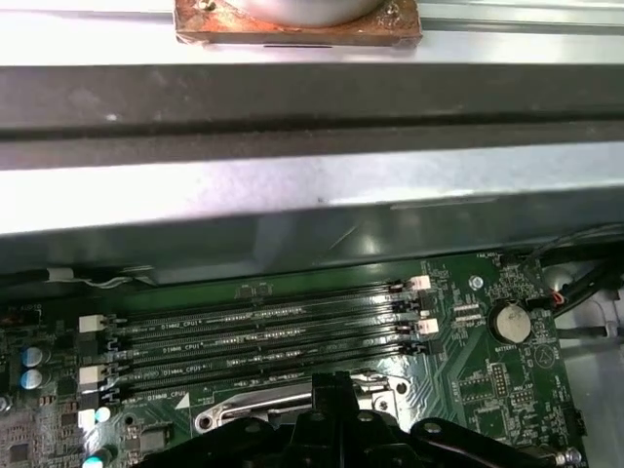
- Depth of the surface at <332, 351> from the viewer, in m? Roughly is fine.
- 0.19 m
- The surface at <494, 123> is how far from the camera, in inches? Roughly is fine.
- 2 in
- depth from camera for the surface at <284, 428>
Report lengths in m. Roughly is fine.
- 0.11 m
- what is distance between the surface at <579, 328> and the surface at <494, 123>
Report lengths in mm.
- 238 mm
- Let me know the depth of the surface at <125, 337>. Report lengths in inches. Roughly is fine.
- 7 in
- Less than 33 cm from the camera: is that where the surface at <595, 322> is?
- yes
